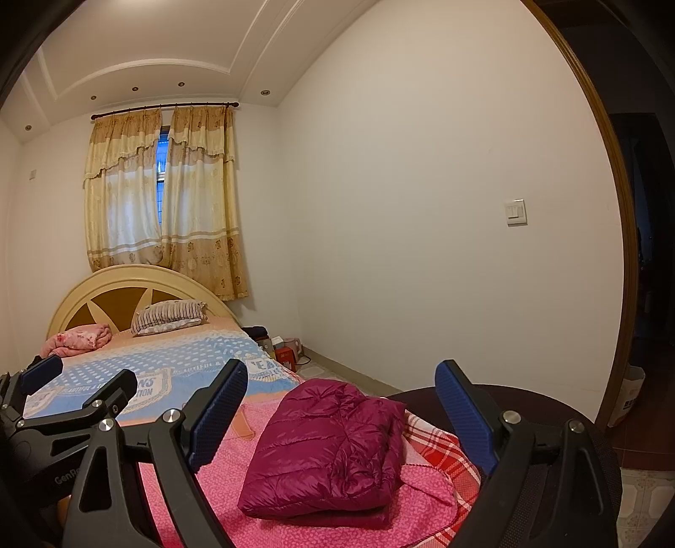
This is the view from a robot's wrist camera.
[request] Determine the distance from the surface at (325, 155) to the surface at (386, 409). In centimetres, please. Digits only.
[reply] 177.5
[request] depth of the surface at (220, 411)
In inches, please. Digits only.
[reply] 3.4
